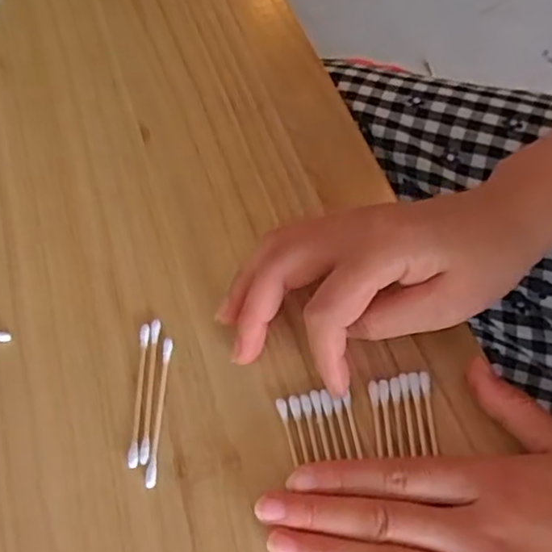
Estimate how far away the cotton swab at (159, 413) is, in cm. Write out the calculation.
Edges: (168, 336), (149, 489)
Actual size ≈ 7.3 cm
Size in the image = sqrt((168 - 149)^2 + (489 - 336)^2) = 154 px
Focal length ≈ 630 px
Depth = focal length * actual size / size in the image = 630 * 7.3 / 154 = 29.9 cm
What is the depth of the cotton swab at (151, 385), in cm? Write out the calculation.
Edges: (155, 320), (143, 466)
Actual size ≈ 7.1 cm
Size in the image = sqrt((155 - 143)^2 + (466 - 320)^2) = 146 px
Depth = focal length * actual size / size in the image = 630 * 7.1 / 146 = 30.6 cm
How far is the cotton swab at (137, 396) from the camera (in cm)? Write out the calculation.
Edges: (145, 322), (132, 469)
Actual size ≈ 7.1 cm
Size in the image = sqrt((145 - 132)^2 + (469 - 322)^2) = 148 px
Depth = focal length * actual size / size in the image = 630 * 7.1 / 148 = 30.2 cm
